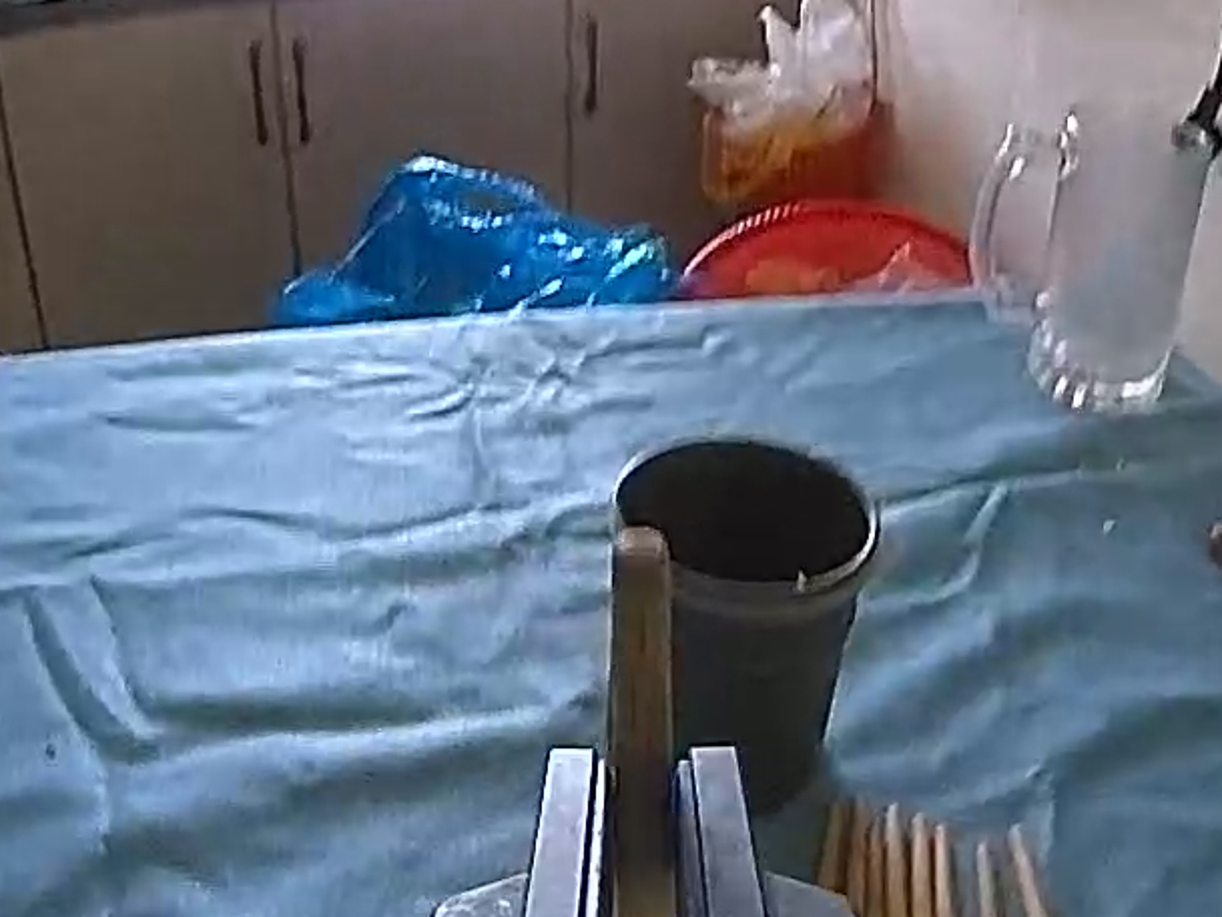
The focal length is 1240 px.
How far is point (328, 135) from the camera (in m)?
1.496
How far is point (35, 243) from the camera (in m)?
1.476
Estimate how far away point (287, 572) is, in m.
0.502
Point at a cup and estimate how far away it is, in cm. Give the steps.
Pixel: (771, 536)
Endpoints: (727, 439), (814, 771)
Apparent size = sqrt((814 - 727)^2 + (771 - 439)^2) = 343 px
Real size: about 11.4 cm
Depth = focal length * real size / apparent size = 1240 * 11.4 / 343 = 41.2 cm
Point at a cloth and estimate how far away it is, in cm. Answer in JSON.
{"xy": [213, 665], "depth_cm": 45.0}
